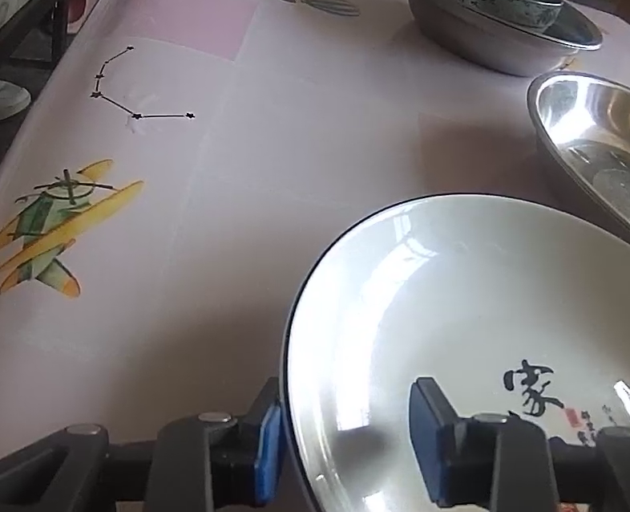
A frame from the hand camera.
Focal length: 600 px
Query: Depth check: which is nearer the camera, the spot at <186, 444> or the spot at <174, 187>?
Result: The spot at <186, 444>.
Query: From the camera's viewpoint, is the spot at <577, 117> closer in than the spot at <383, 482>?
Result: Nope.
Query: Could you check which is nearer to the camera, the spot at <463, 92> or the spot at <111, 262>?
Result: The spot at <111, 262>.
